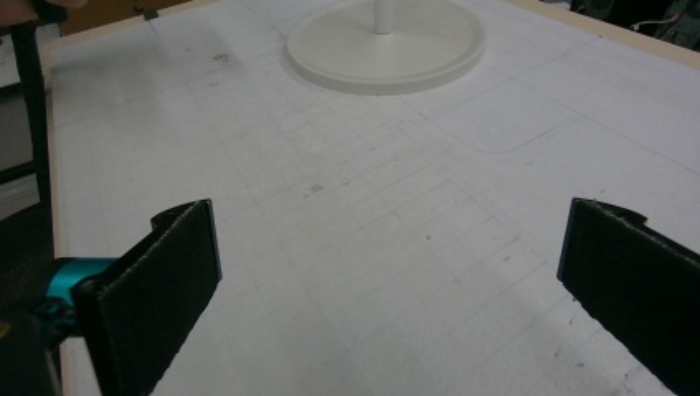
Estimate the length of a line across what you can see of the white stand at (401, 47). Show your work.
Real size: about 19.1 cm
Edges: (288, 47), (482, 47)
Size in the image = 482 - 288 = 194 px
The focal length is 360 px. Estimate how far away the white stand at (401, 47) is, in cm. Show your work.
Depth = focal length * real size / size in the image = 360 * 19.1 / 194 = 35.4 cm
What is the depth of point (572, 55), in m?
0.335
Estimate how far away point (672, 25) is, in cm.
130.6
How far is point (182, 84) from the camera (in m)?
0.357
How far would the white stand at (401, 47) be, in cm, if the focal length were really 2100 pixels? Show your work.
Depth = focal length * real size / size in the image = 2100 * 19.1 / 194 = 206.8 cm
